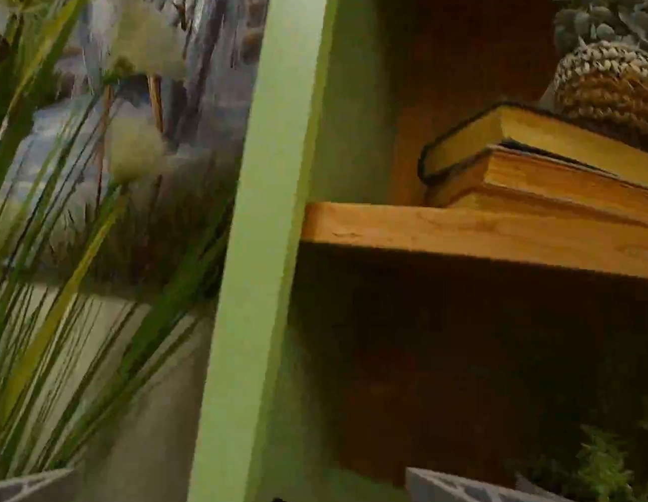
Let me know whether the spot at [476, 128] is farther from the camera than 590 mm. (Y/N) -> N
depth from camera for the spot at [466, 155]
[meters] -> approximately 0.405 m
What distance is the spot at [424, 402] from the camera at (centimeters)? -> approximately 55.2 cm
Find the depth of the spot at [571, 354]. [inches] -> approximately 17.6 in
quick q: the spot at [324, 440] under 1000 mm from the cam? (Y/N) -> Y
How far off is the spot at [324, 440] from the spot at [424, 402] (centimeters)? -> approximately 12.5 cm
